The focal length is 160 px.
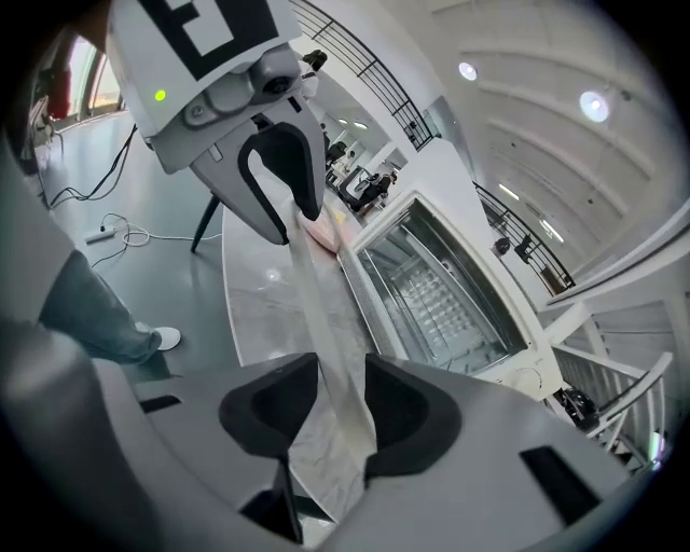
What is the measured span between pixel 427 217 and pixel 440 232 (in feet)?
0.13

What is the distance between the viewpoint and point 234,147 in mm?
70

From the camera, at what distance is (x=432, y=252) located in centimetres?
28.6

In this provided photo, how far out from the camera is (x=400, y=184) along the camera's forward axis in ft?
13.98

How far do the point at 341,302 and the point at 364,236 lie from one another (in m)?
0.15

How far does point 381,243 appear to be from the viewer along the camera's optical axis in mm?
374

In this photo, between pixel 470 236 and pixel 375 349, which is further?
pixel 375 349

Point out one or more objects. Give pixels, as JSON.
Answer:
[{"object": "bar", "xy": [313, 292]}]

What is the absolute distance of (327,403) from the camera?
18.0cm

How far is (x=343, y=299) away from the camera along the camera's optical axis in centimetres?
34.7

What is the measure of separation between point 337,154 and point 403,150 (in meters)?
2.37

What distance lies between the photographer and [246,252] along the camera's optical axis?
9.60 inches

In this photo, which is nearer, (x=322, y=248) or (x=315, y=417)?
(x=315, y=417)

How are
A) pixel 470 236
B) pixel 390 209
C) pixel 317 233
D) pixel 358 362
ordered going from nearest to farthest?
1. pixel 470 236
2. pixel 358 362
3. pixel 390 209
4. pixel 317 233

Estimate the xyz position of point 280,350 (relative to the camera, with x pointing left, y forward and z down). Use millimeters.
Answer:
(80, 187, 99)

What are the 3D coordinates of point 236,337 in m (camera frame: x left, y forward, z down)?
(0.125, 0.162, 0.076)

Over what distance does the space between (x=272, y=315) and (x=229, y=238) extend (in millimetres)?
148

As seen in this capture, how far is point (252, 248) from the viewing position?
0.26 meters
